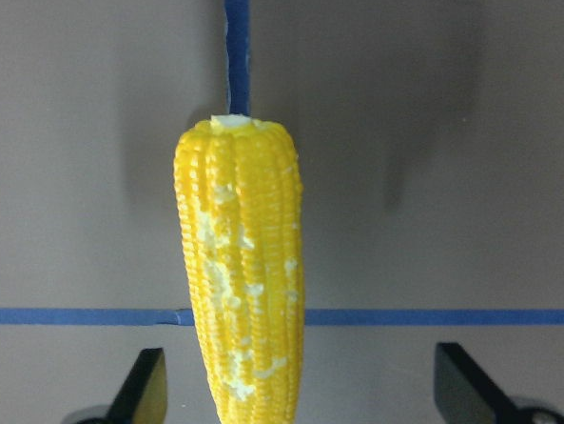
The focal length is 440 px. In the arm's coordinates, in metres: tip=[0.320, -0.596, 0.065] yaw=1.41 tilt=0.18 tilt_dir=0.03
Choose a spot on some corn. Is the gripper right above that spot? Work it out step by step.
Corn: at (237, 176)
Going straight down, the gripper lands at: (290, 319)
Offset right in the image: about -0.019 m
Offset up in the image: about 0.064 m
Image right, in the arm's axes = (cos(yaw), sin(yaw)) = (cos(1.41), sin(1.41)) = (0.160, 0.987)
Image up, in the arm's axes = (-sin(yaw), cos(yaw)) = (-0.987, 0.160)
Move = offset right * image right + offset up * image up = -0.019 * (0.160, 0.987) + 0.064 * (-0.987, 0.160) = (-0.066, -0.009) m
Target = tip + move = (0.320, -0.596) + (-0.066, -0.009) = (0.254, -0.605) m
Distance to move = sqrt((-0.066)^2 + (-0.009)^2) = 0.067 m
Lined up (within 0.02 m)? 0.067 >= 0.02, so no
